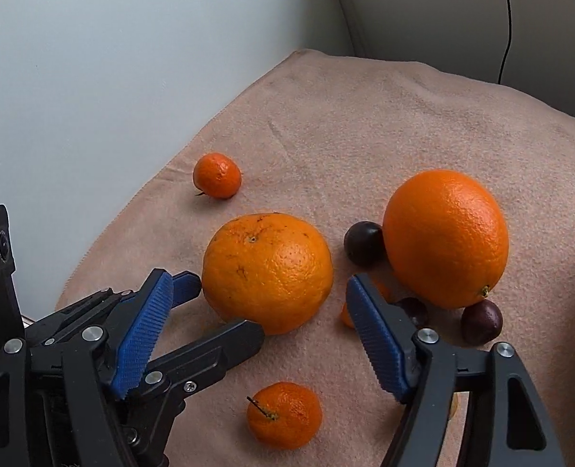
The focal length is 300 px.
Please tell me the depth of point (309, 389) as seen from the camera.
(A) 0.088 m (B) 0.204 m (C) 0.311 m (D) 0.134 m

(D)

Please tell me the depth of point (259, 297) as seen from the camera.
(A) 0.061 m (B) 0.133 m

(B)

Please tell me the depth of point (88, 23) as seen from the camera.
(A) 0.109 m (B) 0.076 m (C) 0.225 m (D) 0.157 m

(D)

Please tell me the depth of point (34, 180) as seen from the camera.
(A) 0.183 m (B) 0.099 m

(A)

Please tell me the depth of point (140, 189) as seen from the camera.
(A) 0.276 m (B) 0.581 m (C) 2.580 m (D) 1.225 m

(A)

